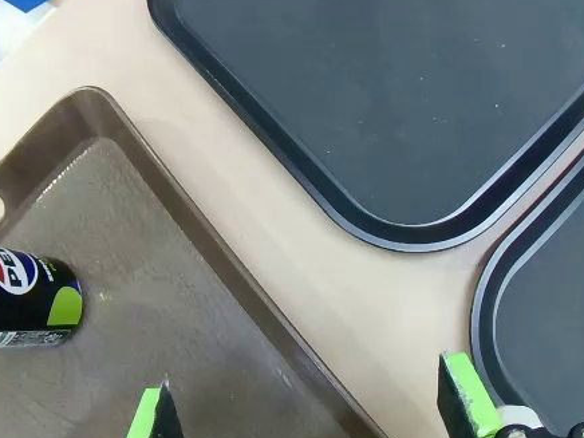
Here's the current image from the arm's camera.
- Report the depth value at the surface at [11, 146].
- 28.2 centimeters.
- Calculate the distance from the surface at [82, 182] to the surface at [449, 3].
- 23.8 centimeters.
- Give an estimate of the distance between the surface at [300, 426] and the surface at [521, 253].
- 14.1 centimeters.
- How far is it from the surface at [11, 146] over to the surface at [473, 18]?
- 29.9 centimeters.
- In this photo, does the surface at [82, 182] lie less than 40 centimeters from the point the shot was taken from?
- Yes.
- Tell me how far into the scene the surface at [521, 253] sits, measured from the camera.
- 22.6 centimeters.
